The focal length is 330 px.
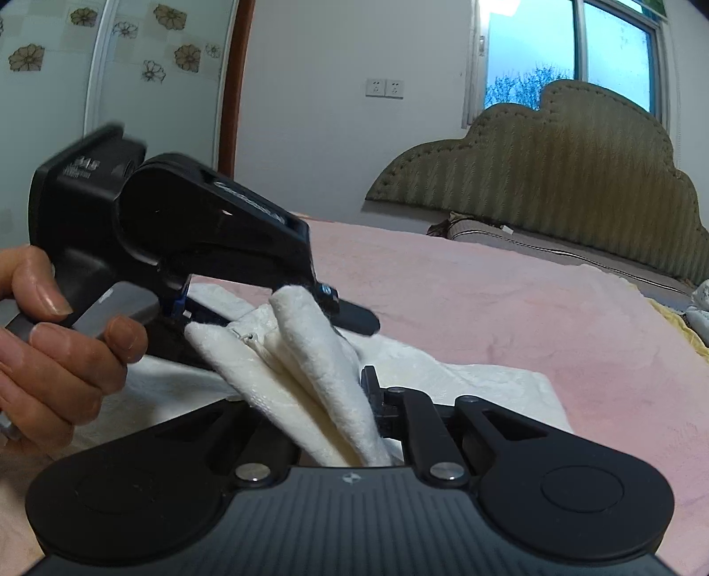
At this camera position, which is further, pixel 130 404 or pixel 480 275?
pixel 480 275

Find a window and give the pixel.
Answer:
[572,53]

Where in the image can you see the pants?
(310, 355)

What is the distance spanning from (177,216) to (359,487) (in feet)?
0.39

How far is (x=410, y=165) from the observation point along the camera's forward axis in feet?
4.38

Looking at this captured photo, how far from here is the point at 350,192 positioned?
4.861 feet

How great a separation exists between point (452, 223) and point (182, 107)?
4.221ft

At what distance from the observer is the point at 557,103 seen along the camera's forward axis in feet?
3.44

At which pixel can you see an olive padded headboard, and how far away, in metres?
(567, 177), 1.157 metres

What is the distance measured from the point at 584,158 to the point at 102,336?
5.339 ft

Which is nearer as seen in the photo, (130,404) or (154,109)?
(130,404)

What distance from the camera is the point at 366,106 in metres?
1.32

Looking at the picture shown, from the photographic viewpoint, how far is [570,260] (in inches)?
37.90

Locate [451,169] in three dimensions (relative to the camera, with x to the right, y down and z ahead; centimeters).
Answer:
(42.0, -54.9, 129.0)

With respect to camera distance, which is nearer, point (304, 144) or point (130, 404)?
point (130, 404)

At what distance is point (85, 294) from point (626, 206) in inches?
69.95

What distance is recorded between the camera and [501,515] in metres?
0.04

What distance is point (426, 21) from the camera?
1099mm

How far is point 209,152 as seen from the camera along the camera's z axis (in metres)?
1.45

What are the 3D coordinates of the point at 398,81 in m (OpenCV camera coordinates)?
(0.206, -0.975, 1.245)
